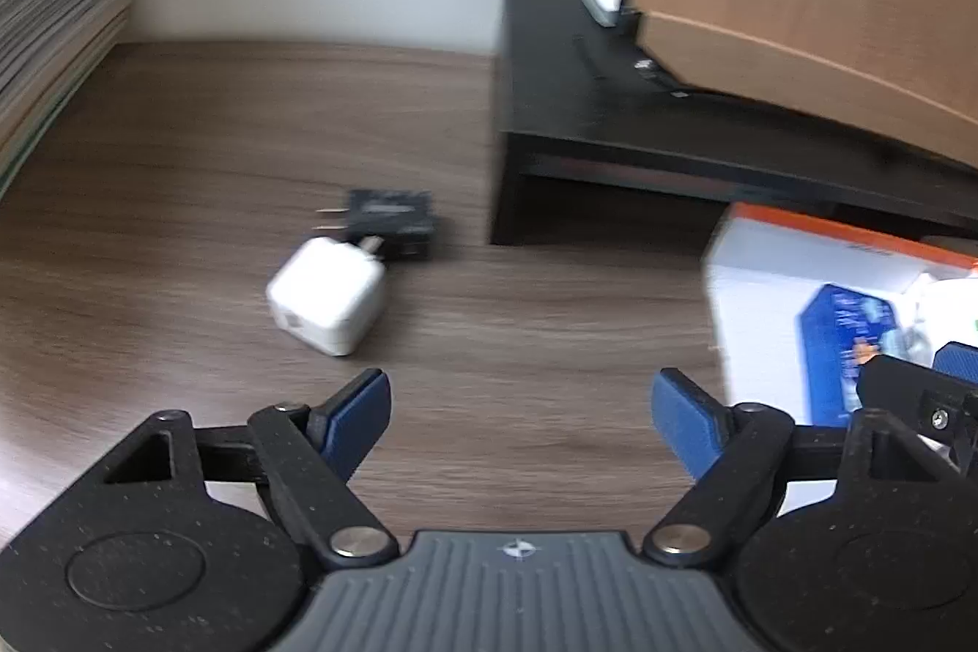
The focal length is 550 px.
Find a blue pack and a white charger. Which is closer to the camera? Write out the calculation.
Blue pack: at (845, 327), depth ≈ 25.0 cm
White charger: at (324, 297), depth ≈ 22.1 cm
Depths: 22.1 < 25.0
Answer: white charger
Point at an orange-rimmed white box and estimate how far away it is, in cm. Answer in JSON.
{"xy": [767, 260], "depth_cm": 30.1}
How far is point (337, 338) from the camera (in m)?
0.221
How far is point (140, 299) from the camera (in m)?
0.228
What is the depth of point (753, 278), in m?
0.305
